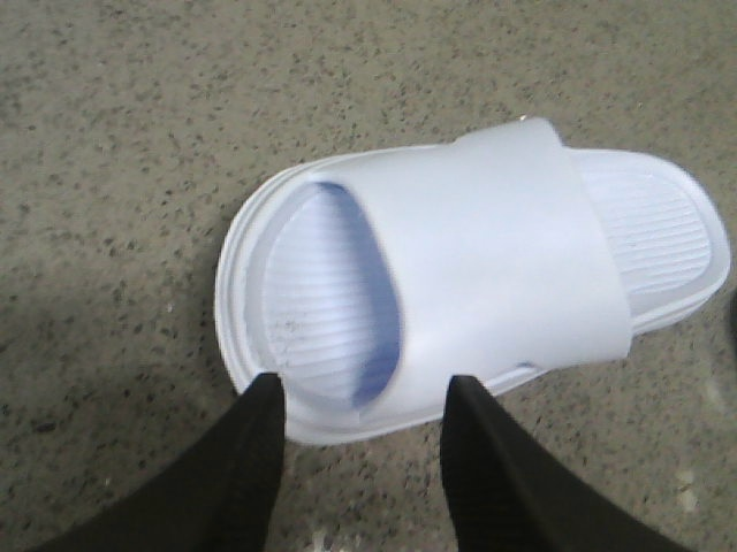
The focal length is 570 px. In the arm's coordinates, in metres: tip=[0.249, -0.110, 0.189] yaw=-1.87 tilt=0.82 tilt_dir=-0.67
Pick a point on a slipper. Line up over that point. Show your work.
Slipper: pixel (508, 255)
Where the gripper would land: (299, 432)
Gap right in the image: about 0.057 m
Gap up in the image: about 0.055 m
Image right, in the arm's axes = (cos(yaw), sin(yaw)) = (cos(-1.87), sin(-1.87)) = (-0.295, -0.956)
Image up, in the arm's axes = (-sin(yaw), cos(yaw)) = (0.956, -0.295)
Move = gap right * image right + gap up * image up = 0.057 * (-0.295, -0.956) + 0.055 * (0.956, -0.295) = (0.036, -0.071) m
Target = tip + move = (0.249, -0.110) + (0.036, -0.071) = (0.285, -0.181) m
Length of the move = sqrt(0.036^2 + (-0.071)^2) = 0.080 m
Lined up to begin with (within 0.02 m)? 0.080 >= 0.02, so no
